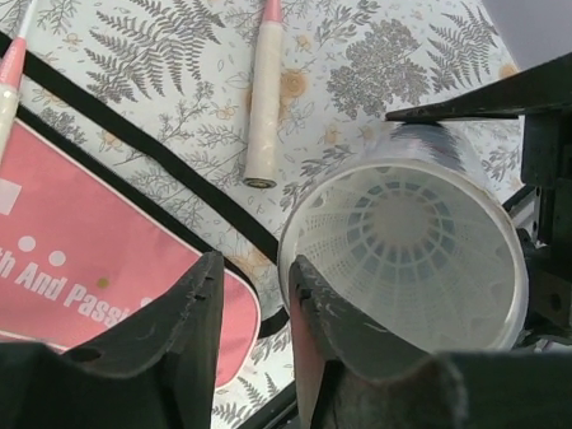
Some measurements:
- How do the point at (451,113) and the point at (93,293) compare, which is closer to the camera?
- The point at (451,113).
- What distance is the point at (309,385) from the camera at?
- About 96 mm.
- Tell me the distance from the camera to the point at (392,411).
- About 48 mm.
